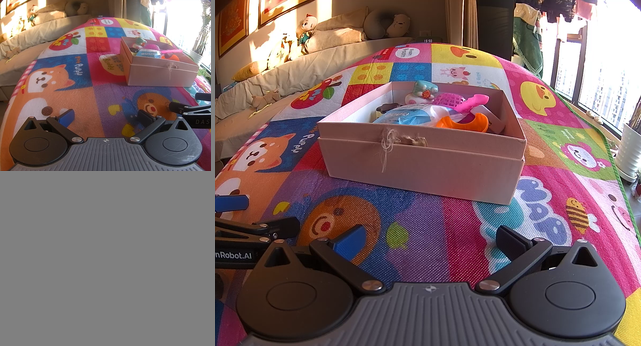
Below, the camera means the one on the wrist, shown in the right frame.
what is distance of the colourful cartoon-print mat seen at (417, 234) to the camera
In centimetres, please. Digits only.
15.4

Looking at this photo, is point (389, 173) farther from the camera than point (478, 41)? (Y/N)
N.

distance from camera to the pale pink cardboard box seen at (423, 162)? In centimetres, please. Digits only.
16.7

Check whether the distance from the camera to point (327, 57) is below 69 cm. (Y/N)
N.

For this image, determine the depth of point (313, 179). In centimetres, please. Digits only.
20.7

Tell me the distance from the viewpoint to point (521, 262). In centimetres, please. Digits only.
6.7

